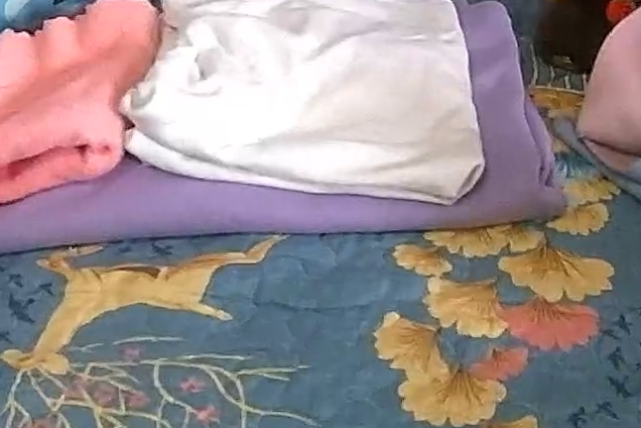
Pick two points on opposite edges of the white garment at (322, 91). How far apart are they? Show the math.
True span ~ 19.6 cm
Edge pixels: (145, 78), (473, 103)
Span in the image = sqrt((473 - 145)**2 + (103 - 78)**2) = 329 px
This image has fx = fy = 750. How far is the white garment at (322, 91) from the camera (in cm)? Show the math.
Distance = focal length * true span / span in the image = 750 * 19.6 / 329 = 44.7 cm
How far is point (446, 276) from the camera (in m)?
0.38
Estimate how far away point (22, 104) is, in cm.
43.6
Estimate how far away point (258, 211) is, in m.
0.40
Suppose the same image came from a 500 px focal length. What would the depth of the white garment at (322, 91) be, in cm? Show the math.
Distance = focal length * true span / span in the image = 500 * 19.6 / 329 = 29.8 cm
